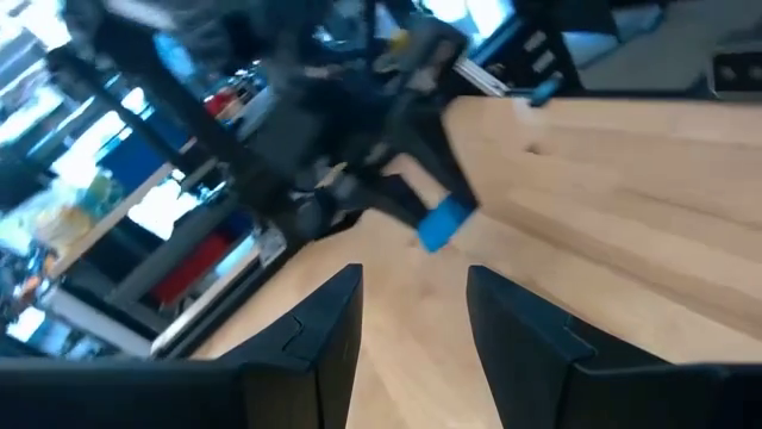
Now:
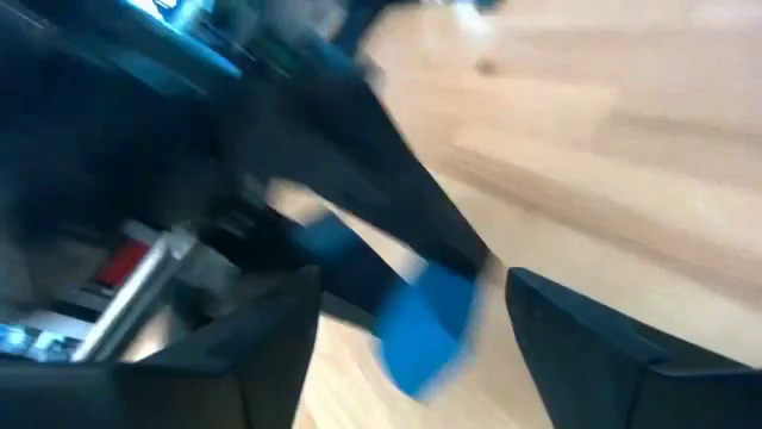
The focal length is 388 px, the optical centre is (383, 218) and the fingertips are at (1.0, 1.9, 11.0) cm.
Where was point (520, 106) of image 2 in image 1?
[555, 178]
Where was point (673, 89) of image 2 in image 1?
[658, 177]
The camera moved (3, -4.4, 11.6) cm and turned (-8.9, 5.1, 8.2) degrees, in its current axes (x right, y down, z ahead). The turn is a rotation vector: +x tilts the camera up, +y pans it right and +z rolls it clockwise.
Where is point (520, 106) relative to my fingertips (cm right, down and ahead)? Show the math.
In image 1: (555, 178)
Lens distortion: small, but the shift is too small to rely on once the turn is undone
Estimated depth ≈ 27.6 cm
Right of the camera = (x - centre x) × depth / focal length = (520 - 383) × 27.6 / 388 = 9.7 cm
Down from the camera = (y - centre y) × depth / focal length = (106 - 218) × 27.6 / 388 = -8.0 cm
Offset = (right, down, depth) - fingertips = (9.7, -8.0, 27.6) - (1.0, 1.9, 11.0) = (8.7, -9.9, 16.6) cm
If I closed now, would that point be between the fingertips? no
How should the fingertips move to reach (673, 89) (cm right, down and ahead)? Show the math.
In image 1: (658, 177)
Lens distortion: small
Without the rotation = (658, 177) rotated by (8.9, -5.1, -8.2) degrees = (605, 83)
Parallax in x = 605 - 673 = -68 px
Pixels from centre = 605 - 383 = 222 px
Depth = (focal length × move right - pixels from centre × move ahead) / parallax = (388 × 3 - 222 × 11.6) / (-68) = (1164 - 2575.2) / (-68) = -1411.2 / (-68) = 20.8 cm
Right of the camera ≈ 15.7 cm
Down from the camera ≈ -7.0 cm
Offset = (right, down, depth) - fingertips = (15.7, -7.0, 20.8) - (1.0, 1.9, 11.0) = (14.7, -8.9, 9.8) cm
If I closed now, would that point be between the fingertips? no
